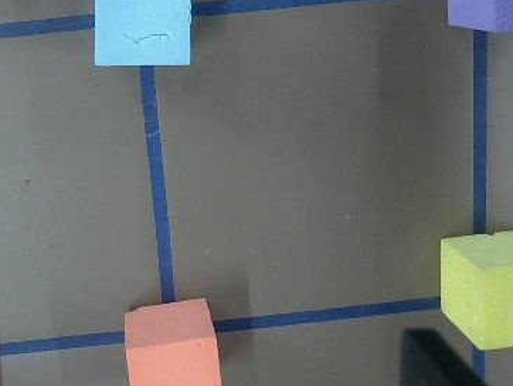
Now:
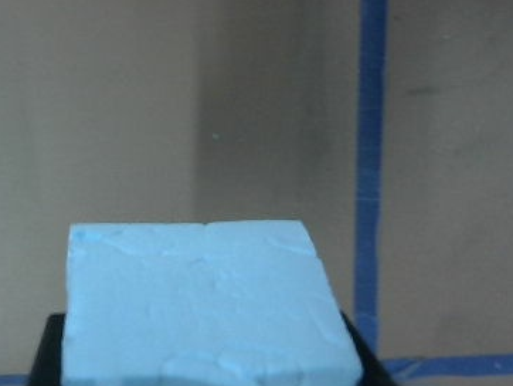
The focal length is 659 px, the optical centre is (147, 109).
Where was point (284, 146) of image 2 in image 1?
out of view
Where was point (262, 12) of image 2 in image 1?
out of view
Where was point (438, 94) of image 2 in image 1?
out of view
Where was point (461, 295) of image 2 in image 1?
out of view
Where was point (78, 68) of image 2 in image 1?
out of view
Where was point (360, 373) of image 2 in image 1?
on the gripper
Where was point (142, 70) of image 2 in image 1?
out of view
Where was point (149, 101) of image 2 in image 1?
out of view
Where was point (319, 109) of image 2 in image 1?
out of view
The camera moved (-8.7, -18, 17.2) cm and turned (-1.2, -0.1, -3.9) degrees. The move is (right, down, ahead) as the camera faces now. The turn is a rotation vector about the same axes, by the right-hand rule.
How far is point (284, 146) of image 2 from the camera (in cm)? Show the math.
Same point in image 1: out of view, so can't triangulate
Depth ≈ 25.2 cm
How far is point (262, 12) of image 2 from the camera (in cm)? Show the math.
Same point in image 1: out of view, so can't triangulate
Depth ≈ 24.1 cm
